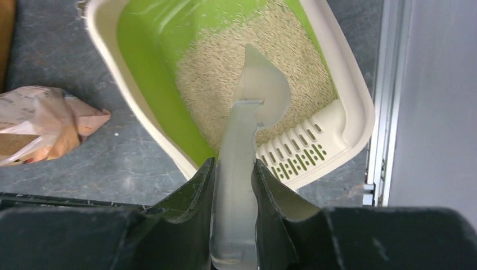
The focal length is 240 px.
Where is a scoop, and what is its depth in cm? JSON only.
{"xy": [260, 98], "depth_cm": 17.9}
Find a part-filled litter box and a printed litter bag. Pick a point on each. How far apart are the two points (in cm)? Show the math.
Part-filled litter box: pixel (171, 42), depth ~ 41.6 cm
Printed litter bag: pixel (48, 121), depth ~ 39.7 cm
Gap across the image ~ 24.1 cm
Depth gap = 41.6 - 39.7 = 1.9 cm
Total distance = sqrt(gap across the image**2 + depth gap**2) = sqrt(24.1**2 + 1.9**2) = 24.2 cm
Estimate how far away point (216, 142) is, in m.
0.44
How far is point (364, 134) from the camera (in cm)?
29.5
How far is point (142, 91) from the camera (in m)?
0.36
